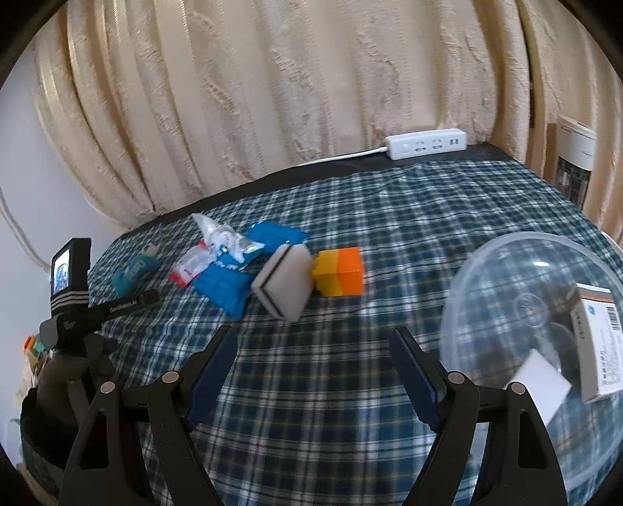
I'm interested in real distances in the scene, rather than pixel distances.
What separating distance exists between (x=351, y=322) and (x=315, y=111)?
40.4cm

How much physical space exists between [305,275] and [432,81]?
0.455 meters

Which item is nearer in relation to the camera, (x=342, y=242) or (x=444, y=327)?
(x=444, y=327)

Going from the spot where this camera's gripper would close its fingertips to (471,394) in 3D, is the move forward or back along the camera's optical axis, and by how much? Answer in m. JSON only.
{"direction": "back", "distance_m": 0.071}

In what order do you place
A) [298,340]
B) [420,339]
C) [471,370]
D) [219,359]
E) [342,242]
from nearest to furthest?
[219,359], [471,370], [420,339], [298,340], [342,242]

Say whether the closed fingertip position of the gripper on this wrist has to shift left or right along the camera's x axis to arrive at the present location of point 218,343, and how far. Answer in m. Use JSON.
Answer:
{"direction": "left", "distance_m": 0.041}

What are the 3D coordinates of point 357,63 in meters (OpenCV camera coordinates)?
(0.084, -0.372, 0.323)

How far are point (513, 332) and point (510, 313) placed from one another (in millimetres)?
19

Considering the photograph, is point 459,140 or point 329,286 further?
point 459,140

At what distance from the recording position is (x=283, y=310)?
0.201 metres

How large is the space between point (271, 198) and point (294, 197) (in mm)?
49

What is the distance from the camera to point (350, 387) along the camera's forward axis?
15.4 centimetres

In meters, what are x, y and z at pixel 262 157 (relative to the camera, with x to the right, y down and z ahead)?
(-0.109, -0.234, 0.482)

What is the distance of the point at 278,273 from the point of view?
19.7 centimetres

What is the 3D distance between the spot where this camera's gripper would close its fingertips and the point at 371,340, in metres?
0.069

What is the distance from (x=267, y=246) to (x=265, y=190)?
233 millimetres

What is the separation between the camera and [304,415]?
14.6 cm

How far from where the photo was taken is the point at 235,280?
24.3cm

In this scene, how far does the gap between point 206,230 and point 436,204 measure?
12.03 inches

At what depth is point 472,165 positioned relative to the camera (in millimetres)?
339

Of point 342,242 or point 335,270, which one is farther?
point 342,242

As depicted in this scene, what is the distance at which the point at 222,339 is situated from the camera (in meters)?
0.096

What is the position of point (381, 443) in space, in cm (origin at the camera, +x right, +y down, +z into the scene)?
(4.5, 11.5, 11.7)

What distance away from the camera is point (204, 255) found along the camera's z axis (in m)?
0.306

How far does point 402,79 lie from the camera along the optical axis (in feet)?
1.104

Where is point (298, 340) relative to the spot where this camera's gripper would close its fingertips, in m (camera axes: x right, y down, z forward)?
(-0.012, 0.027, 0.065)

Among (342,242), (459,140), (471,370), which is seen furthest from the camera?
(459,140)
